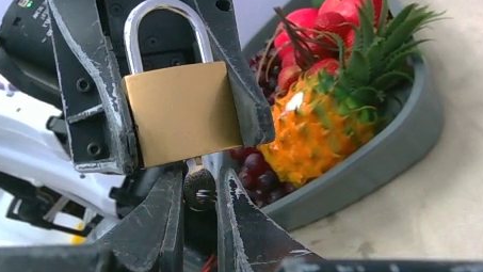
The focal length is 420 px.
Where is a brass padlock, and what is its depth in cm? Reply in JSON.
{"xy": [182, 109], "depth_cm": 13.8}
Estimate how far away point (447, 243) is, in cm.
29.9
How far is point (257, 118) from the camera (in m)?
0.132
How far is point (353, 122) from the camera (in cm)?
34.3
